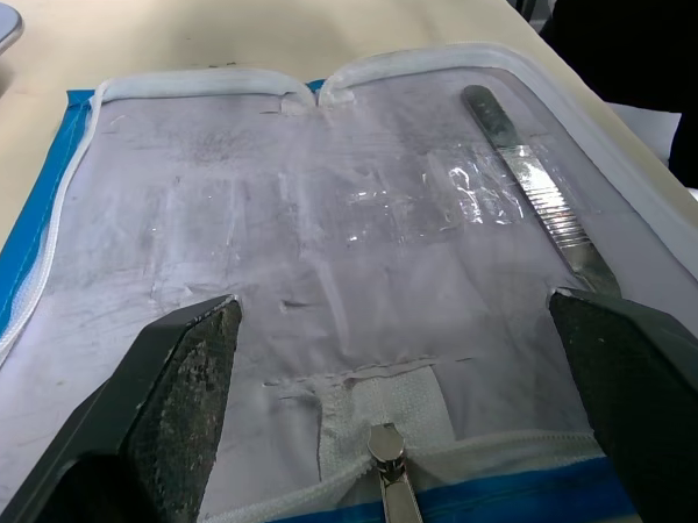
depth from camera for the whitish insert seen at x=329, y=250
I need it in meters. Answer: 0.122
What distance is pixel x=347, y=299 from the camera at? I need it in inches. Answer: 4.4
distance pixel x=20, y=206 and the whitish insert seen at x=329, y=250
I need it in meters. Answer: 0.099
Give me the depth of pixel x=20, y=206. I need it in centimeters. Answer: 14.0
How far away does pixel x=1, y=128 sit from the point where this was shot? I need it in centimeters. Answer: 17.2
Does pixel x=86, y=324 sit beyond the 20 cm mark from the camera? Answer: no
